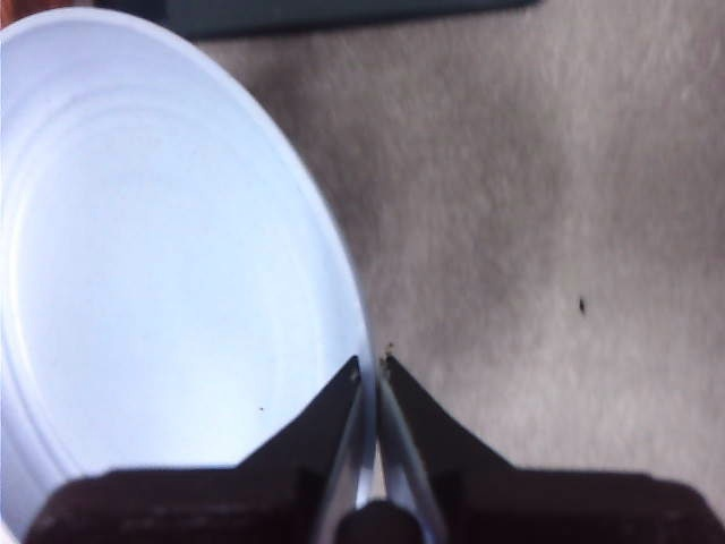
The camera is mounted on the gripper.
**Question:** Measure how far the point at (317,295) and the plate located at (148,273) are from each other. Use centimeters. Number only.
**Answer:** 6.7

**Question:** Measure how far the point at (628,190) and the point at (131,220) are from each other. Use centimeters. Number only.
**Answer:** 18.7

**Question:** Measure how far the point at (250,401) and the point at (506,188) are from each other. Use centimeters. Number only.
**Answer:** 13.7

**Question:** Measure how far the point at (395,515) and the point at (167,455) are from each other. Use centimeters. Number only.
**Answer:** 14.3

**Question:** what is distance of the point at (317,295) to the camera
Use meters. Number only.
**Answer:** 0.154

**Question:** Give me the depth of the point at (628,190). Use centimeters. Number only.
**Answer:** 20.5

